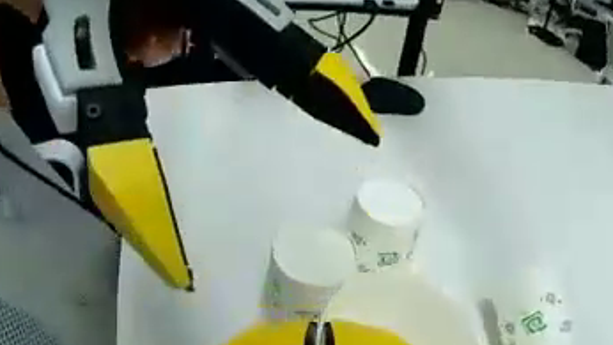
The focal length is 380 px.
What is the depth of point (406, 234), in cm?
25.7
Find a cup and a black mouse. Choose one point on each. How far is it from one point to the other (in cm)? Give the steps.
Cup: at (387, 214), depth ≈ 25.6 cm
Black mouse: at (390, 96), depth ≈ 53.2 cm
Offset across the image ≈ 13.1 cm
Depth offset = 53.2 - 25.6 = 27.6 cm
Straight-line distance = √(offset across the image² + depth offset²) = √(13.1² + 27.6²) = 30.6 cm
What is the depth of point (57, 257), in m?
0.229
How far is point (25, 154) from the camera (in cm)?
22.2
